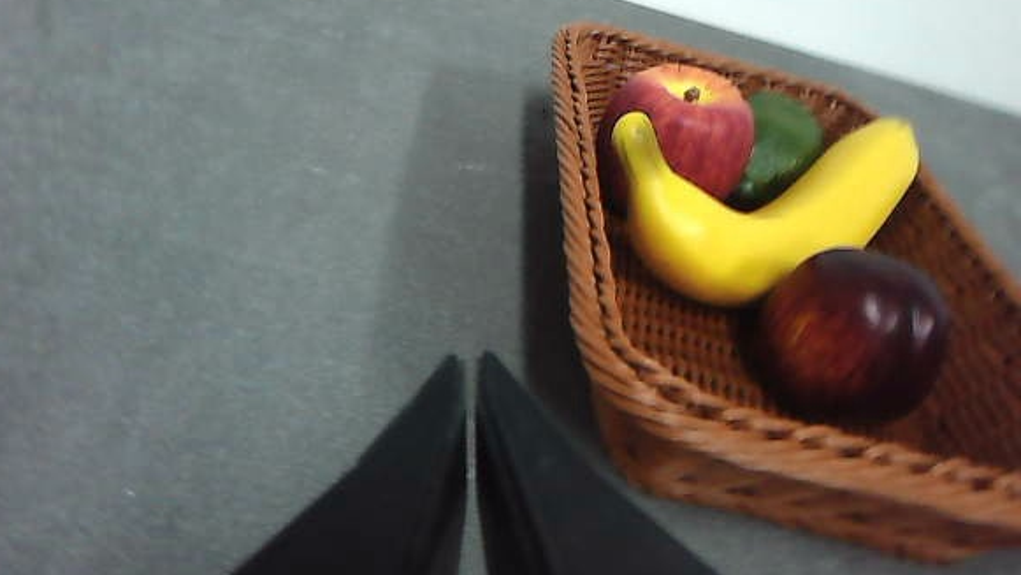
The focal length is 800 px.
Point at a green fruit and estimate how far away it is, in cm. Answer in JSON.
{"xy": [784, 141], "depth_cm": 39.4}
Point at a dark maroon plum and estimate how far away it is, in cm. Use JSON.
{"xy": [851, 331], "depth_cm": 27.5}
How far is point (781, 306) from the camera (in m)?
0.30
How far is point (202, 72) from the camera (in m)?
0.41
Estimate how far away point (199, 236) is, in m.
0.31
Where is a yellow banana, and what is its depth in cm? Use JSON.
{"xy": [760, 231], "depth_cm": 32.3}
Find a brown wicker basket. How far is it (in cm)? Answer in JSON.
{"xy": [600, 345], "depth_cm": 22.6}
